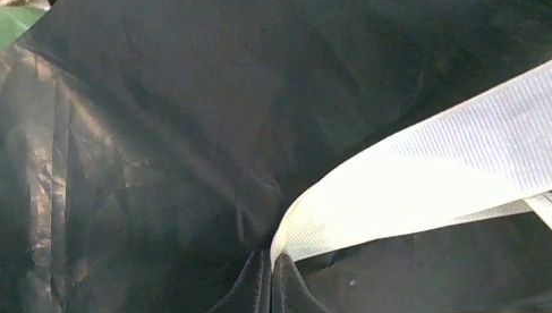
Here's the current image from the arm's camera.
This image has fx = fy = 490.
For the log: distance between the spot at (14, 67) and the spot at (94, 83)?
a: 1.6 inches
b: 0.9 inches
Answer:
b: 0.9 inches
For the log: distance between the spot at (43, 287) and the spot at (251, 49)?
a: 6.7 inches
b: 4.1 inches
Answer:
b: 4.1 inches
For the log: distance between the spot at (401, 225) and the spot at (134, 263)?
a: 7.0 inches
b: 14.3 inches
c: 3.4 inches
Answer:
c: 3.4 inches
I'd like the distance from the camera to the spot at (43, 287).
a: 3.1 inches
b: 6.3 inches
Answer:
b: 6.3 inches
Looking at this photo, would you say the spot at (401, 225) is nearer to the camera than the spot at (134, 263)?
a: No
b: Yes
Answer:
b: Yes
